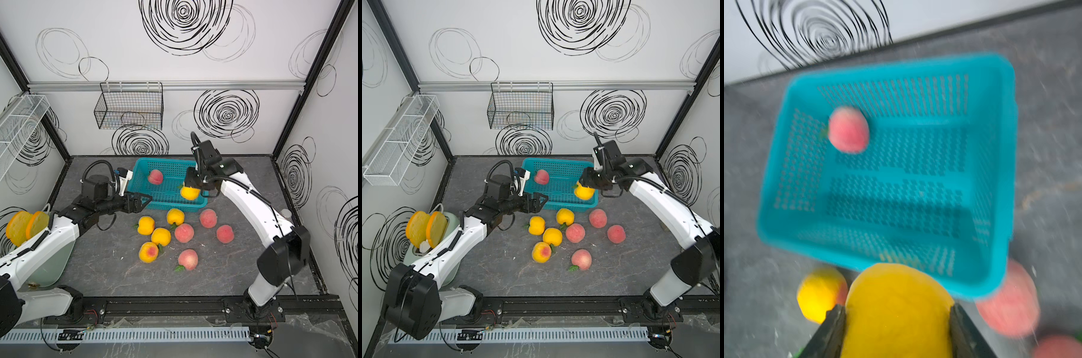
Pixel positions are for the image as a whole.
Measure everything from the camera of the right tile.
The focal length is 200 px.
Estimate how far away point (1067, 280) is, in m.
0.262
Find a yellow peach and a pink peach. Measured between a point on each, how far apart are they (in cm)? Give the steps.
Yellow peach: pixel (896, 310), depth ≈ 8.2 cm
Pink peach: pixel (849, 129), depth ≈ 33.9 cm
Offset across the image ≈ 15.1 cm
Depth offset = 33.9 - 8.2 = 25.7 cm
Straight-line distance = √(offset across the image² + depth offset²) = √(15.1² + 25.7²) = 29.8 cm
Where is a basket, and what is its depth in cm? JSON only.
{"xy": [896, 201], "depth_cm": 35.4}
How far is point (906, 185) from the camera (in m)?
0.352
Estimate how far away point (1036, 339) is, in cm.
26.1
